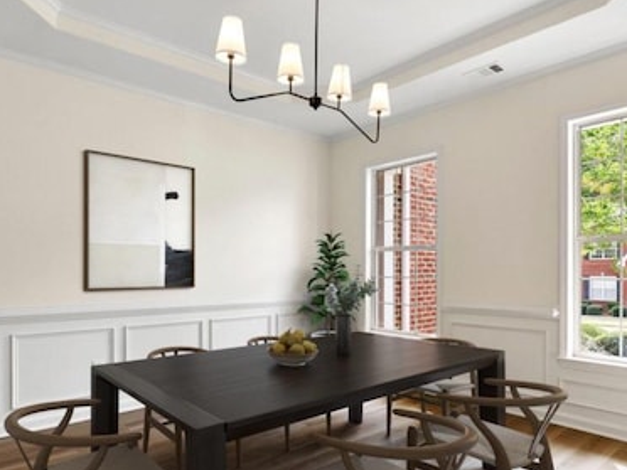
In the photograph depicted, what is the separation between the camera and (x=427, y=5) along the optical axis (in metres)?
3.22

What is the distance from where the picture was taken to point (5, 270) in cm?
357

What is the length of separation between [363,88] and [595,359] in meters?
3.06

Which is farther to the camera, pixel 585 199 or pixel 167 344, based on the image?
pixel 167 344

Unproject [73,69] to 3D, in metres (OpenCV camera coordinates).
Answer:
(-1.89, -1.29, 3.92)

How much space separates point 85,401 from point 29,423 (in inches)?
76.9

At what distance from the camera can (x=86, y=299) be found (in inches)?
155

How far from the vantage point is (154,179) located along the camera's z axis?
4.33 metres

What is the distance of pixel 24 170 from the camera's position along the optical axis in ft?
12.1

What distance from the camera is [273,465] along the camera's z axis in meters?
2.85

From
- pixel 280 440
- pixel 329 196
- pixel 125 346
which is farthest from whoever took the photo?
pixel 329 196

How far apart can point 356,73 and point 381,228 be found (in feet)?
5.76

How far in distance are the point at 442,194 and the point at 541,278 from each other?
1.24 m

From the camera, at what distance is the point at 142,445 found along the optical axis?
125 inches

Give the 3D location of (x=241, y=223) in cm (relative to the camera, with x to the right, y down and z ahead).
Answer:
(-74, -11, 497)

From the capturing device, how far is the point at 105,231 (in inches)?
159

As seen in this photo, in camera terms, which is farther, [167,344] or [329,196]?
[329,196]

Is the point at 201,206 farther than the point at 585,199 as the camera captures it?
Yes

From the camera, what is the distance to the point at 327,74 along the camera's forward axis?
14.0ft

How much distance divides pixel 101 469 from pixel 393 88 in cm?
360

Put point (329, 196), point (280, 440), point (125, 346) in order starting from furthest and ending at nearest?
point (329, 196), point (125, 346), point (280, 440)

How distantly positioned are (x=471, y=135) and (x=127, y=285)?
335 cm

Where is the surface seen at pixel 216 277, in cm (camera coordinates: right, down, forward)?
(-97, 44, 475)
